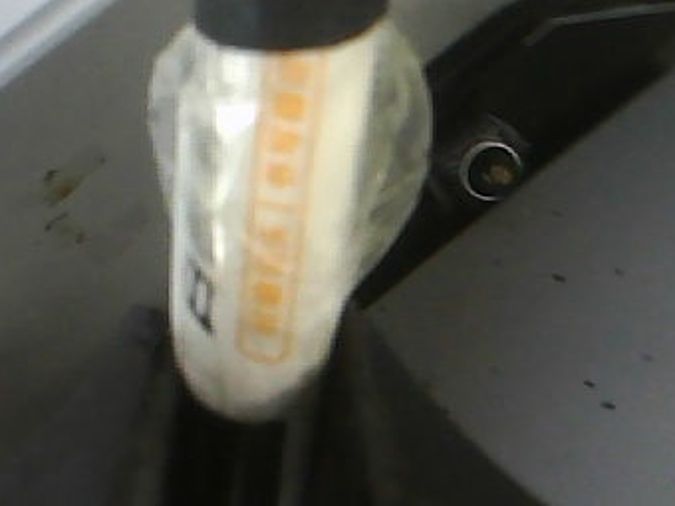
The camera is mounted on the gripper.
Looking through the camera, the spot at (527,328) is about 73.2 centimetres away.
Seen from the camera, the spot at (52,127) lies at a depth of 90.0 centimetres.
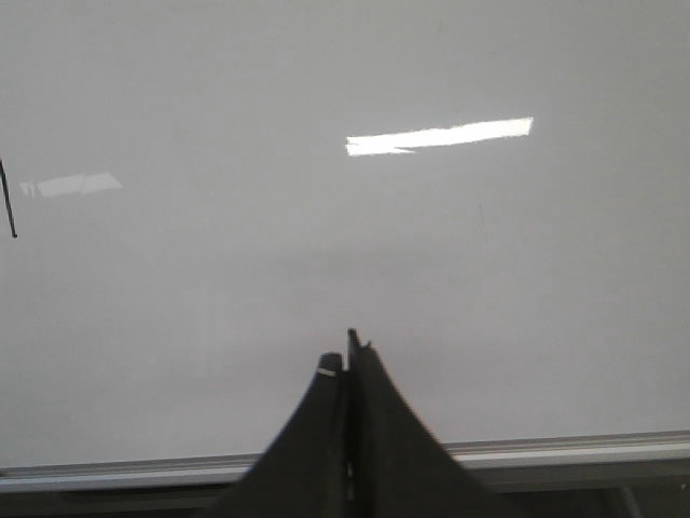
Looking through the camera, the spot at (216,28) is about 33.8 centimetres away.
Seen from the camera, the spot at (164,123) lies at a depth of 34.8 centimetres.
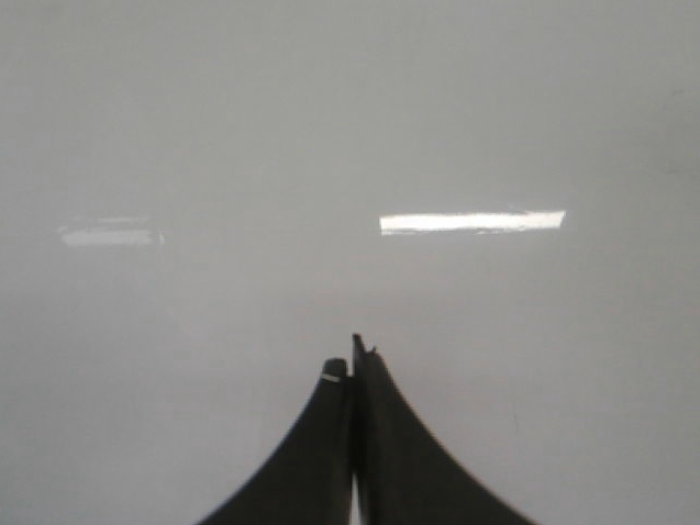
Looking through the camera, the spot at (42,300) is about 45.6 centimetres away.
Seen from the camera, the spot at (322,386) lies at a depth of 9.7 centimetres.
